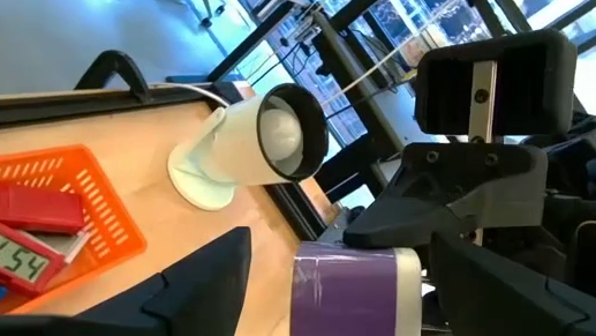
camera distance: the point at (274, 72) less than the point at (395, 255)? Nope.
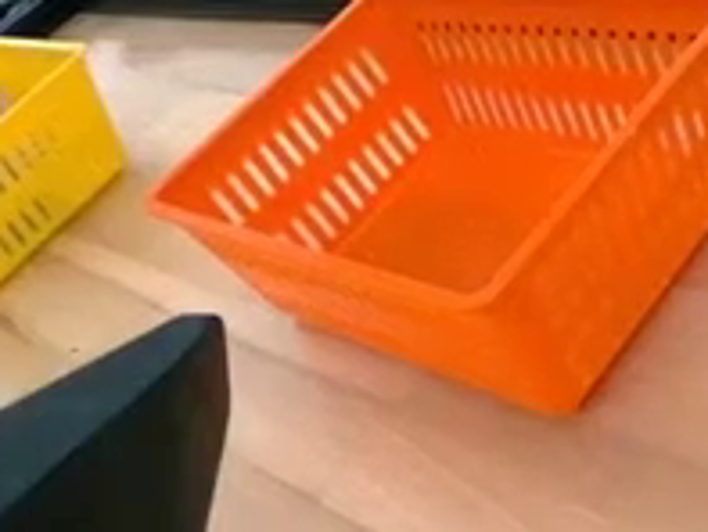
camera distance: the point at (440, 483) less than the point at (264, 404)? Yep.
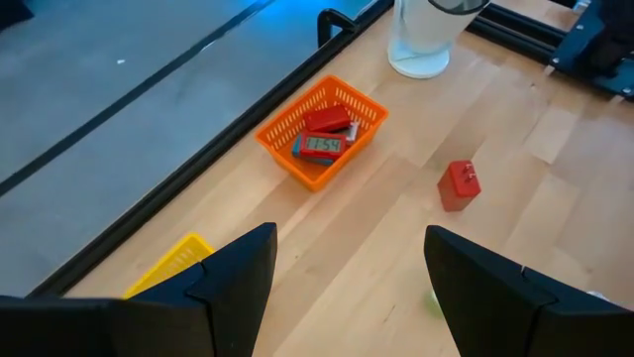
camera distance: the point at (115, 282) less than the point at (406, 158)? Yep.
